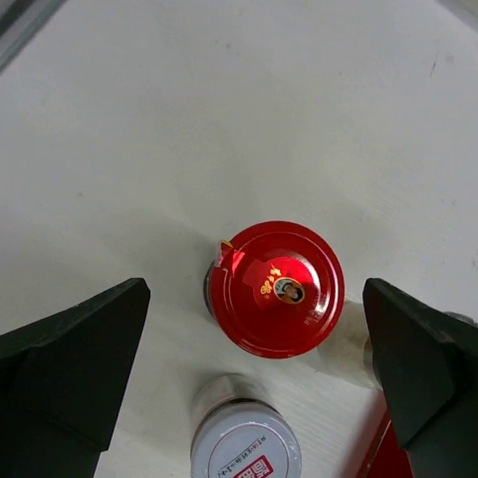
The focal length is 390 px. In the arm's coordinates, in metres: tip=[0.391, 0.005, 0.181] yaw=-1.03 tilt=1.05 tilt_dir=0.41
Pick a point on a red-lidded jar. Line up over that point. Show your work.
Red-lidded jar: pixel (275, 281)
Spot straight below the gripper: (240, 290)
Error right in the picture ≈ 0.016 m
Error up in the picture ≈ 0.005 m
Picture right, in the arm's axes = (cos(yaw), sin(yaw)) = (cos(-1.03), sin(-1.03)) = (0.515, -0.857)
Picture up, in the arm's axes = (-sin(yaw), cos(yaw)) = (0.857, 0.515)
Move = error right · picture right + error up · picture up = 0.016 · (0.515, -0.857) + 0.005 · (0.857, 0.515) = (0.013, -0.011) m
New position = tip + move = (0.391, 0.005) + (0.013, -0.011) = (0.404, -0.006) m
Distance to move = √(0.013² + (-0.011)²) = 0.017 m
Lined up before the move (within 0.02 m)? 0.017 < 0.02, so yes
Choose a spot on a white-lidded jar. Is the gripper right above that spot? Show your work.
White-lidded jar: pixel (244, 440)
Spot straight below the gripper: (240, 290)
Error right in the picture ≈ 0.010 m
Error up in the picture ≈ -0.081 m
Picture right, in the arm's axes = (cos(yaw), sin(yaw)) = (cos(-1.03), sin(-1.03)) = (0.515, -0.857)
Picture up, in the arm's axes = (-sin(yaw), cos(yaw)) = (0.857, 0.515)
Move = error right · picture right + error up · picture up = 0.010 · (0.515, -0.857) + (-0.081) · (0.857, 0.515) = (-0.064, -0.050) m
New position = tip + move = (0.391, 0.005) + (-0.064, -0.050) = (0.327, -0.045) m
Distance to move = √((-0.064)² + (-0.050)²) = 0.081 m
Lined up (within 0.02 m)? 0.081 ≥ 0.02, so no
